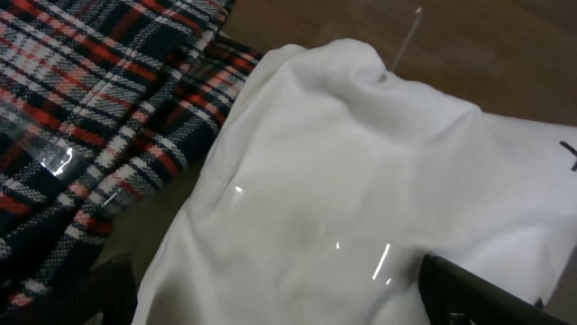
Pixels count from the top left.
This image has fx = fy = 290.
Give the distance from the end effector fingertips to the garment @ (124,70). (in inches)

Approx. 4.6 in.

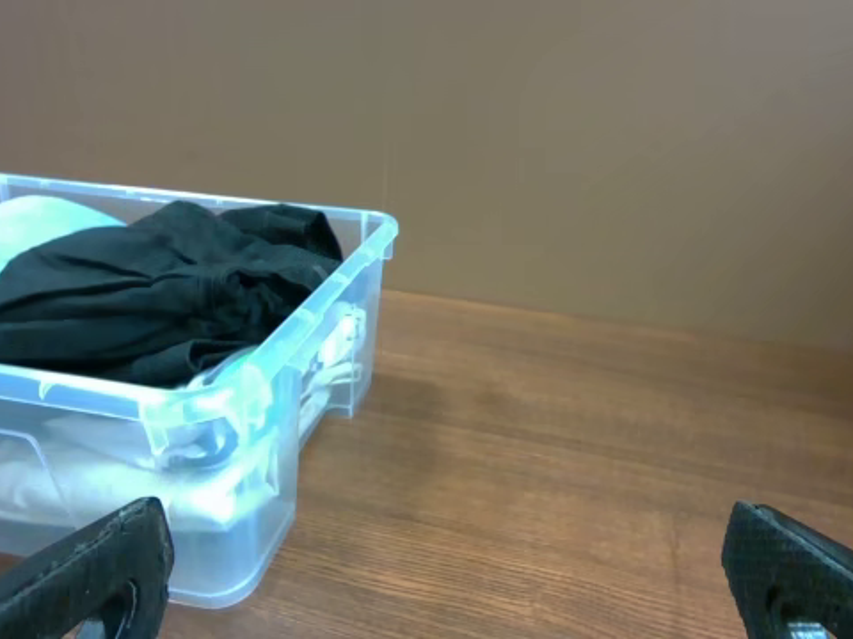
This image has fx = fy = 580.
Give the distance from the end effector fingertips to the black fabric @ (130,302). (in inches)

Approx. 10.0 in.

